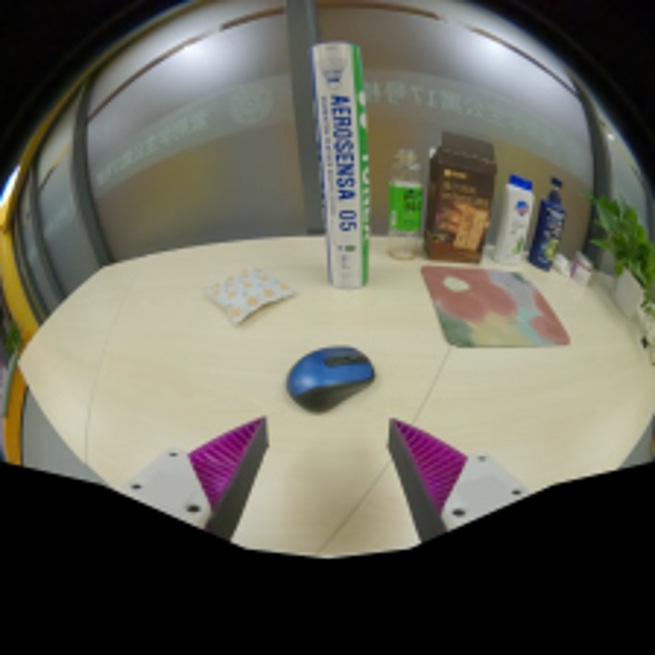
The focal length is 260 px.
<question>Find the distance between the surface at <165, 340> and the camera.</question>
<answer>33.9 centimetres</answer>
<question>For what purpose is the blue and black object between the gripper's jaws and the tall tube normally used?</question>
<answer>It is a computer mouse, normally used to move a pointer and select items on a screen.</answer>
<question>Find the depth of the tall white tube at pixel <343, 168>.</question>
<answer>27.4 centimetres</answer>
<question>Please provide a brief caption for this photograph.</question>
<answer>Gripper facing a tabletop of everyday items</answer>
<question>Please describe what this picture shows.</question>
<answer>A gripper with two magenta-lined jaws faces a light wooden table holding several everyday items, including a tall printed tube, bottles, a brown box and a floral mat, in front of a frosted glass partition.</answer>
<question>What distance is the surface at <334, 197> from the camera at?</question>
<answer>30.3 centimetres</answer>
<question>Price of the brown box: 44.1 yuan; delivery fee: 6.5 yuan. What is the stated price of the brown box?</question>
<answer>The stated price of the brown box is 44.1 yuan.</answer>
